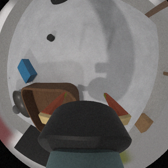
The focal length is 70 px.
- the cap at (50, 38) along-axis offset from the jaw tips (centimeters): 7
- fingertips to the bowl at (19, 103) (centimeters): 38
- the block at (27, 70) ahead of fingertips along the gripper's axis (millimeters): 45
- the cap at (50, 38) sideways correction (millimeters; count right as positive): -111
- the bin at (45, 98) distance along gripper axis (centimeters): 8
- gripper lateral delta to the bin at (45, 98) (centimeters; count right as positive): -16
